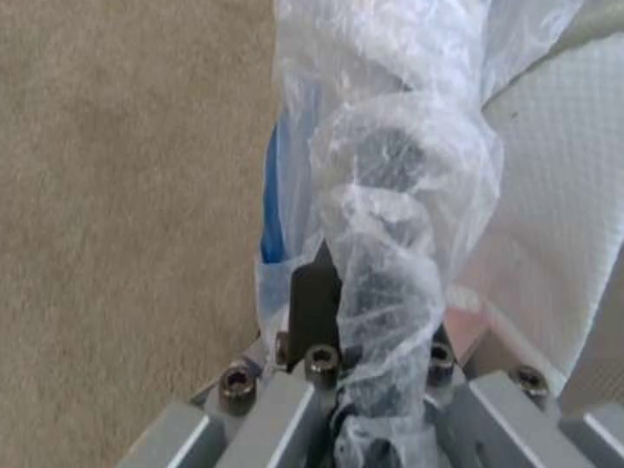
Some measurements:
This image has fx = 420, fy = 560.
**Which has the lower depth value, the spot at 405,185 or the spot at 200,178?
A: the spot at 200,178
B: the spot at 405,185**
B

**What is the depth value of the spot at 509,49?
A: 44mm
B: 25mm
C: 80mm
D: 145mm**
D

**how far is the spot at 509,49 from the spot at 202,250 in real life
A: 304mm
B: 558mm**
A

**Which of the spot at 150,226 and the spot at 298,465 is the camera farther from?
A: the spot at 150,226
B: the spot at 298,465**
A

